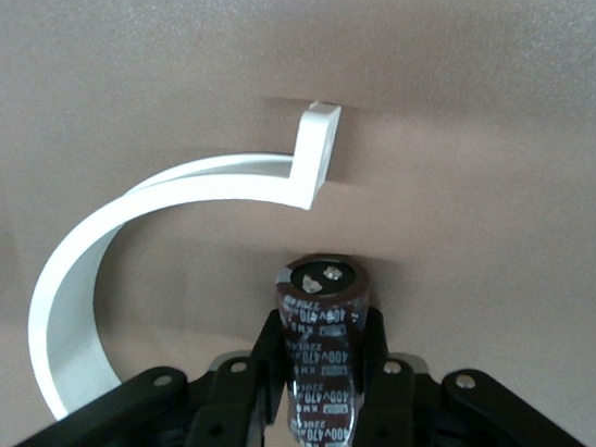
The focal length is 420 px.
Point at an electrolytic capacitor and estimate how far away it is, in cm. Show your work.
Location: (325, 338)
Endpoints: (286, 350), (361, 350)
Apparent size = 361 - 286 = 75 px
Actual size ≈ 2.3 cm
Distance from the camera = focal length × actual size / apparent size = 420 × 2.3 / 75 = 12.9 cm
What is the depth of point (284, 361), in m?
0.14
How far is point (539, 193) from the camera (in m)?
0.13
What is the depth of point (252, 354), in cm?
12.8
